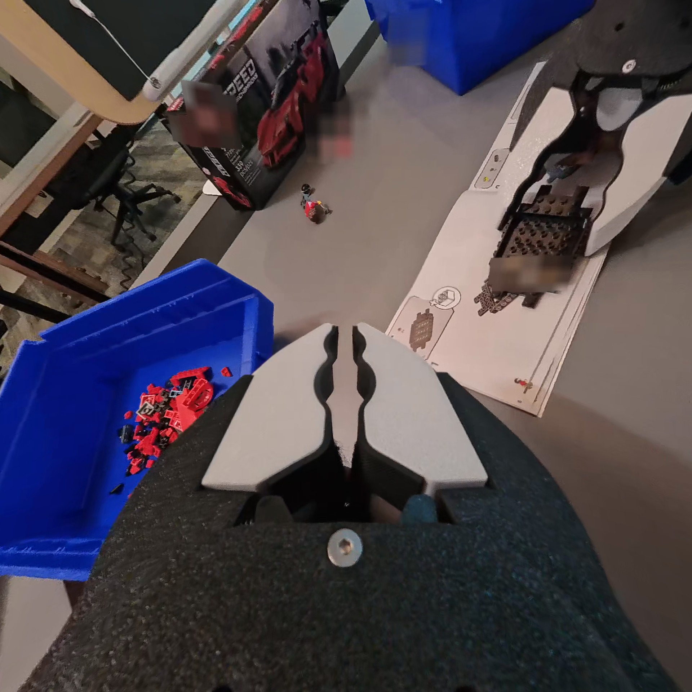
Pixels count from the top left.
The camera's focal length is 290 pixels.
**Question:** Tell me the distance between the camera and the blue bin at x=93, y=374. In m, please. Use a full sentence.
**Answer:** The distance between the camera and the blue bin at x=93, y=374 comes out to 0.378 meters.

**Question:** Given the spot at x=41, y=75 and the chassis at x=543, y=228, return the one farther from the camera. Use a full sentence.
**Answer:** Of the spot at x=41, y=75 and the chassis at x=543, y=228, the one sitting further away is the spot at x=41, y=75.

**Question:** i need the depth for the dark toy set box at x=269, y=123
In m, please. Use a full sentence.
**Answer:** Measured from the camera, the dark toy set box at x=269, y=123 is 0.406 meters away.

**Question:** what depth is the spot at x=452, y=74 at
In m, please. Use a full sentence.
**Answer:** From the viewpoint of this photo, the spot at x=452, y=74 is 0.349 meters away.

